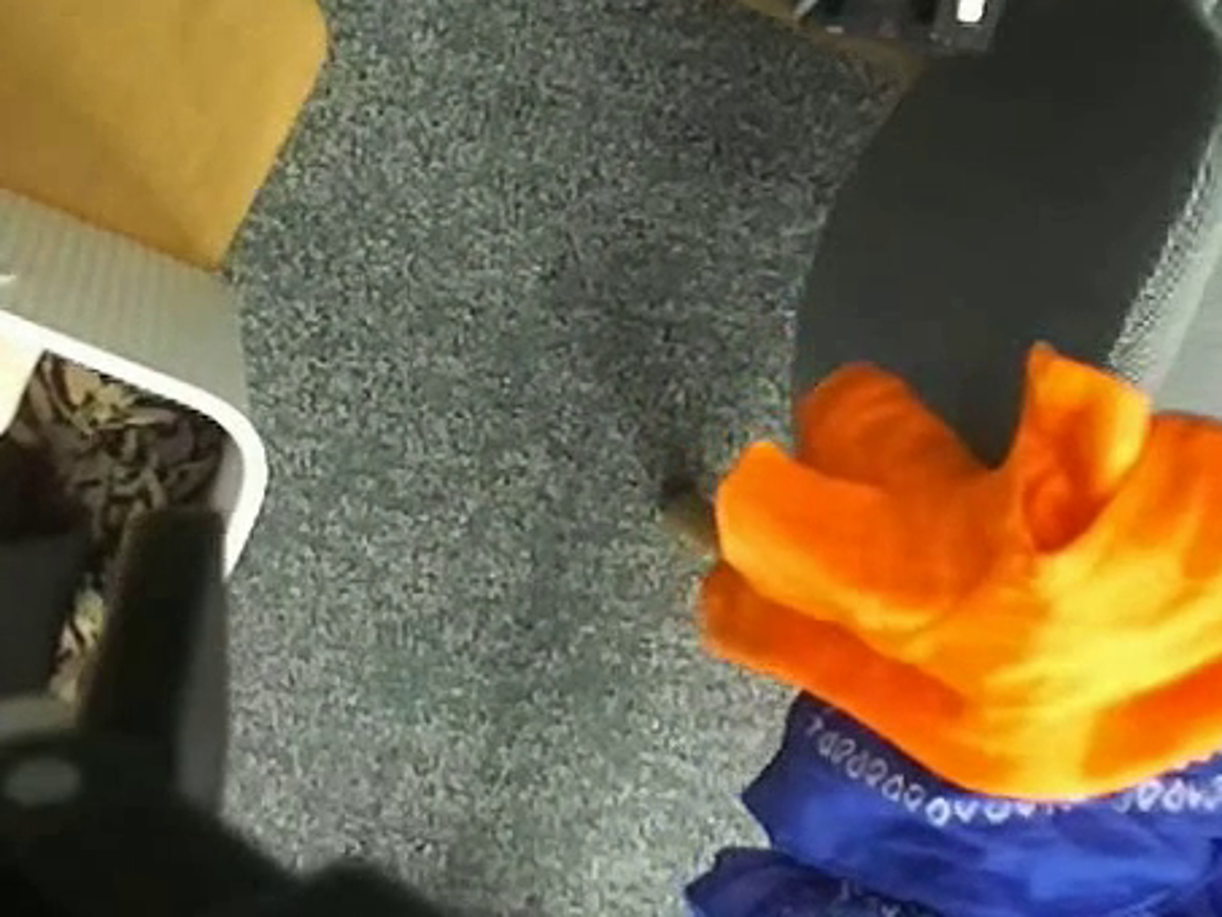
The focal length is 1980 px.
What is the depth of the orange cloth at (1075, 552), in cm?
65.1
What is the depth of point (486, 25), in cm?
138.2
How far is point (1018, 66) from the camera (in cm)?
88.4
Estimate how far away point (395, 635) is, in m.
1.49
